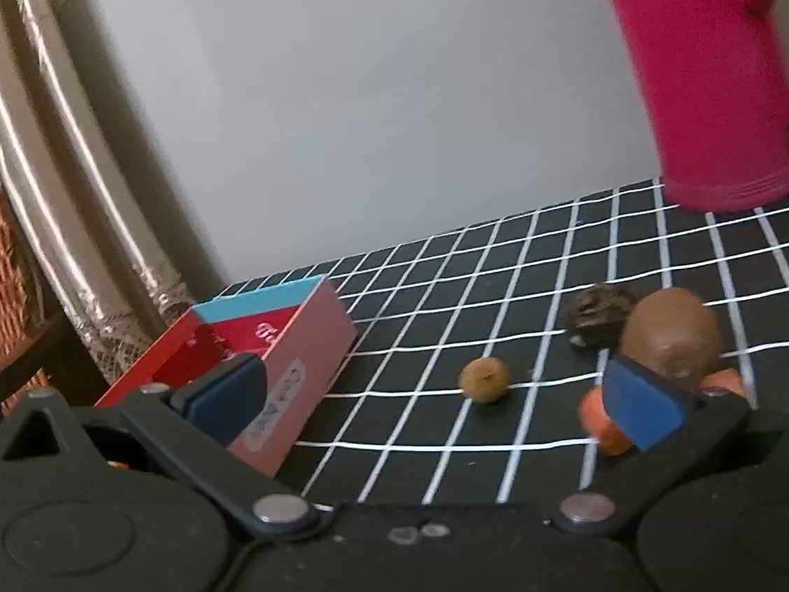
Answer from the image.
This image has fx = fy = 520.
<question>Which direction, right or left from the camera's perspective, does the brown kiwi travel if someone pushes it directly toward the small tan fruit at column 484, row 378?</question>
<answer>left</answer>
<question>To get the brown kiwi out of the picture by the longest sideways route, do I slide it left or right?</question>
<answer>left</answer>
